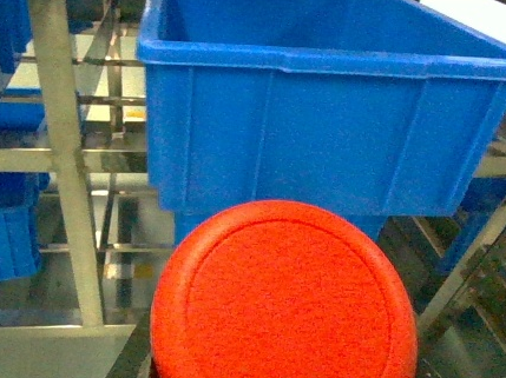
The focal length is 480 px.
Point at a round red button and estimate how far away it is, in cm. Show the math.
Position in the image: (284, 330)
Edges: (150, 330), (415, 330)
Apparent size = 415 - 150 = 265 px
Actual size ≈ 3.8 cm
Distance from the camera = focal length * actual size / apparent size = 480 * 3.8 / 265 = 6.9 cm
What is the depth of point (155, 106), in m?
0.41
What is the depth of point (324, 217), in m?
0.07
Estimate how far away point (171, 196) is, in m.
0.46
